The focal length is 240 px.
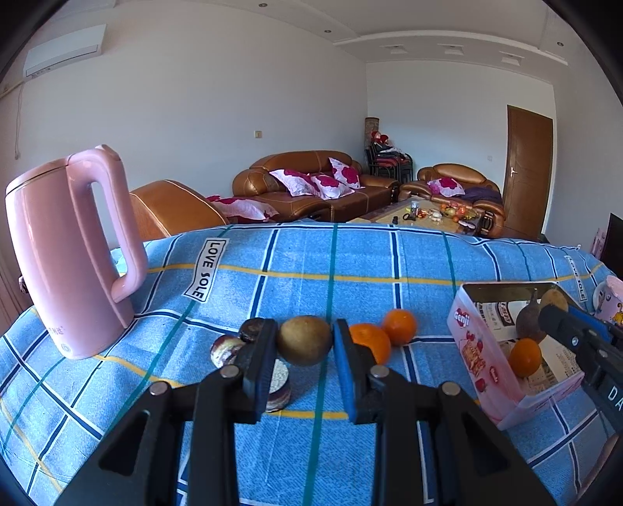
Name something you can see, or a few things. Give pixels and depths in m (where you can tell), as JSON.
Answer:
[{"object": "tall pink kettle", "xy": [65, 253]}, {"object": "round brown fruit", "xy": [305, 339], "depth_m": 0.108}, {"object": "blue checked cloth", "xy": [296, 264], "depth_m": 0.286}]

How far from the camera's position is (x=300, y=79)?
244.7 centimetres

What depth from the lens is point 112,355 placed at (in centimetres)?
17.9

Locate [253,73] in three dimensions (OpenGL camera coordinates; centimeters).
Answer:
(-57.1, 214.8, -196.8)

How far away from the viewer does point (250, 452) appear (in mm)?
122

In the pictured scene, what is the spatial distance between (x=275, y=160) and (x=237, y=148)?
1.442 feet

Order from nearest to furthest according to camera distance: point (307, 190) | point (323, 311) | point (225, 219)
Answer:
point (323, 311), point (225, 219), point (307, 190)

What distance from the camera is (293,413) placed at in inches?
6.07

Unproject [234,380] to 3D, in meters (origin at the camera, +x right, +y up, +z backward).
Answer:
(-0.024, -0.040, -0.074)

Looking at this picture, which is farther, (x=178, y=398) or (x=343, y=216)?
(x=343, y=216)

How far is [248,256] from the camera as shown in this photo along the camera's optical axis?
292mm

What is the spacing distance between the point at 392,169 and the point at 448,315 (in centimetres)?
370.9

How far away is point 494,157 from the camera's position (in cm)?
262.3

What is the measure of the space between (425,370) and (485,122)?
436.2 cm

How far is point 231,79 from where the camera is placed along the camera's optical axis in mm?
1826

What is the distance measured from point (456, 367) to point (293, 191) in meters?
2.064

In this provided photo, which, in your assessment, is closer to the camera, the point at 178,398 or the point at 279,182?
the point at 178,398

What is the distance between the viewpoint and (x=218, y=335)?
0.731 ft
